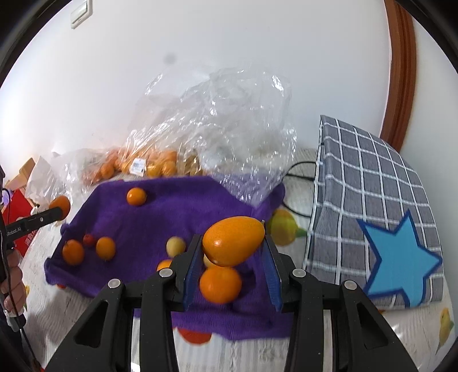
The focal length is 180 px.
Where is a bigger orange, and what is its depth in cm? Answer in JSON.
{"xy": [232, 239], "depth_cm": 10.1}
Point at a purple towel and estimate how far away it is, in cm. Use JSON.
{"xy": [180, 207], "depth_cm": 27.1}
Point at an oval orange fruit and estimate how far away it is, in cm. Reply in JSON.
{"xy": [220, 284], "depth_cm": 14.7}
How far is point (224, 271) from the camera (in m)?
0.157
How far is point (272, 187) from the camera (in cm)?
21.4
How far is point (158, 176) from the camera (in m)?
0.344
